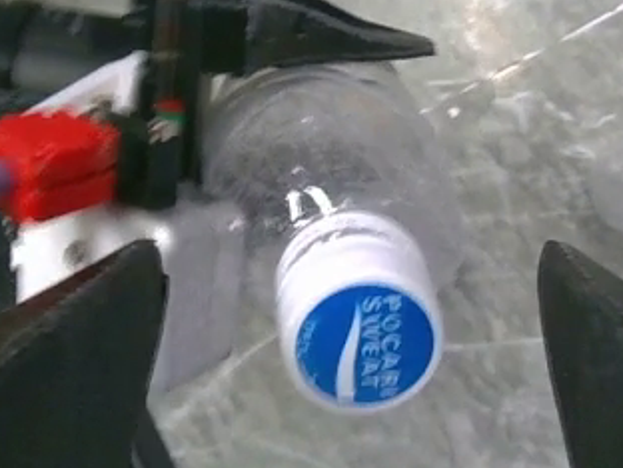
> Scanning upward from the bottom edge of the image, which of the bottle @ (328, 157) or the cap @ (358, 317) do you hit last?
the bottle
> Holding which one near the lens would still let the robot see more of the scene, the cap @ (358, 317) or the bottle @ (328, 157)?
the cap
